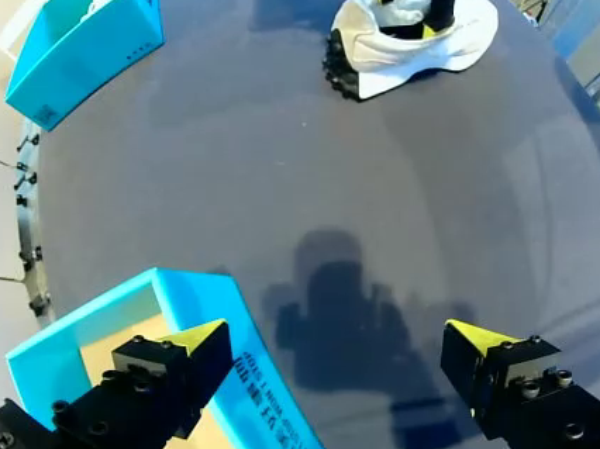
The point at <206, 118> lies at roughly 36.2 cm from the camera.
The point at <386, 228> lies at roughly 30.7 cm from the camera.
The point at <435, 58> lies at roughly 29.8 cm from the camera.
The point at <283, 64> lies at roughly 36.4 cm from the camera.
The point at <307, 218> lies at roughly 31.9 cm from the camera.
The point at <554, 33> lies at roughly 46.8 cm from the camera.
